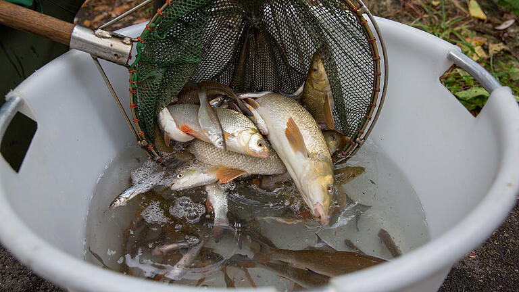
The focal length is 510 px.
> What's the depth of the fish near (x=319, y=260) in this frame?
about 34 inches
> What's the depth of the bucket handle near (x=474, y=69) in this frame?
about 33 inches
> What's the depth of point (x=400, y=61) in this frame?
about 41 inches
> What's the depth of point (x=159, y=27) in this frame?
about 34 inches
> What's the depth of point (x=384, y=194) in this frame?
about 42 inches
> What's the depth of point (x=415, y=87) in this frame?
about 41 inches
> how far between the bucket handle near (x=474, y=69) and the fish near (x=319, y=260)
about 16 inches
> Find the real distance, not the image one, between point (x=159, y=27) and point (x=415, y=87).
about 21 inches
